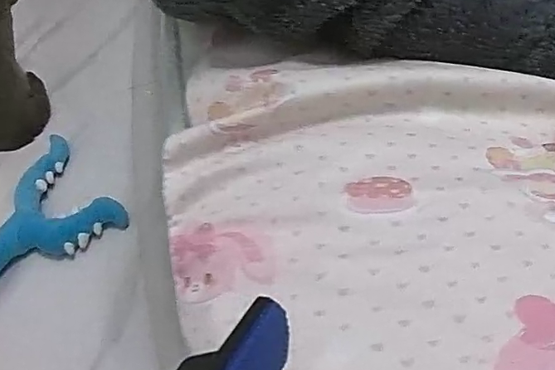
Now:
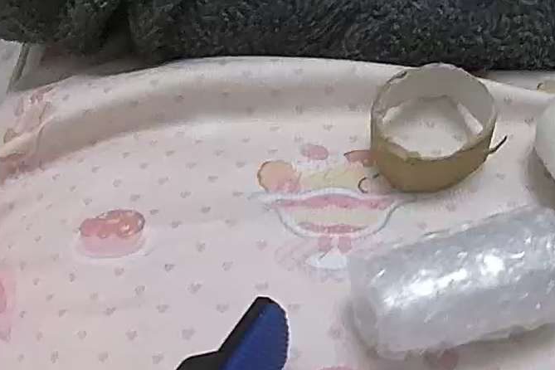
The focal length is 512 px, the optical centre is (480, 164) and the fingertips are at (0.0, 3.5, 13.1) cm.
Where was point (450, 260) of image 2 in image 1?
out of view
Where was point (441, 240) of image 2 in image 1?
out of view
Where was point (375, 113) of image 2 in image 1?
out of view
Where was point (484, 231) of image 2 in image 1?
out of view
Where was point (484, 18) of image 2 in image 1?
out of view
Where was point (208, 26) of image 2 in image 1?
[423, 36]
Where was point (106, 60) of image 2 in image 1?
[305, 50]
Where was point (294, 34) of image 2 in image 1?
[492, 51]
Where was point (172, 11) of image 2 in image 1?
[398, 20]
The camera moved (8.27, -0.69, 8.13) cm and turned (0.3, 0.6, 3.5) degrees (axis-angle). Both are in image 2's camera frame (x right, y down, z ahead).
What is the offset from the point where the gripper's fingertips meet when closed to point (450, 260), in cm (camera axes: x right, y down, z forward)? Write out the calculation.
Same point in image 1: out of view, so can't triangulate
Depth ≈ 12.3 cm
Right of the camera = (x - centre x) × depth / focal length = (450 - 480) × 12.3 / 512 = -0.7 cm
Down from the camera = (y - centre y) × depth / focal length = (260 - 164) × 12.3 / 512 = 2.3 cm
Offset = (right, down, depth) - fingertips = (-0.7, 2.3, 12.3) - (0.0, 3.5, 13.1) = (-0.7, -1.2, -0.8) cm
If I closed now, would that point be between the fingertips? maybe
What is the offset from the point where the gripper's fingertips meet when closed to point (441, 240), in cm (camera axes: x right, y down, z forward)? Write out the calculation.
Same point in image 1: out of view, so can't triangulate
Depth ≈ 12.7 cm
Right of the camera = (x - centre x) × depth / focal length = (441 - 480) × 12.7 / 512 = -1.0 cm
Down from the camera = (y - centre y) × depth / focal length = (240 - 164) × 12.7 / 512 = 1.9 cm
Offset = (right, down, depth) - fingertips = (-1.0, 1.9, 12.7) - (0.0, 3.5, 13.1) = (-1.0, -1.6, -0.4) cm
If I closed now, would that point be between the fingertips? maybe
